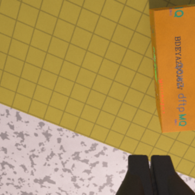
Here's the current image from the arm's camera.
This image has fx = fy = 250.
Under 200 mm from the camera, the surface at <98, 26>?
nope

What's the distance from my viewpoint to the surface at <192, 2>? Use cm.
around 29.4 cm

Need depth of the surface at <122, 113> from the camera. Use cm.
around 35.8 cm

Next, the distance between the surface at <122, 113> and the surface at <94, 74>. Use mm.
around 68 mm

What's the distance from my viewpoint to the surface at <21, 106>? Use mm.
around 376 mm

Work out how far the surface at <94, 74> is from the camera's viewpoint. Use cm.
around 34.4 cm

